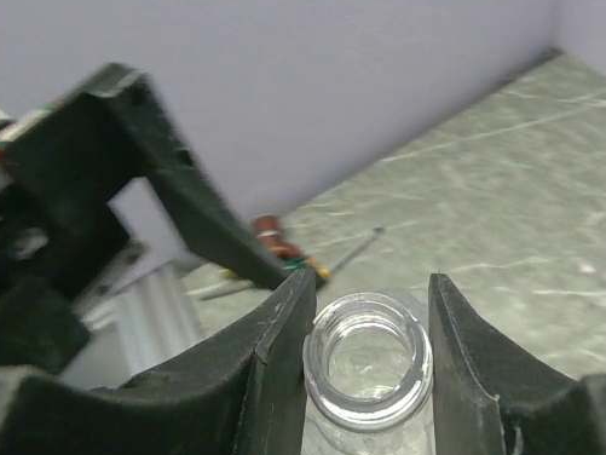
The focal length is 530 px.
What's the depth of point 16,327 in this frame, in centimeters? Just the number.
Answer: 22.8
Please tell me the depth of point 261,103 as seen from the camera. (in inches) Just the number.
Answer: 26.5
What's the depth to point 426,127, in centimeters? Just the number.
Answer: 81.4
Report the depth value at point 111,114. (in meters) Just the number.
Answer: 0.226
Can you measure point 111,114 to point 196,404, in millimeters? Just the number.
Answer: 187
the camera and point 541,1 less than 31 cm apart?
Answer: no
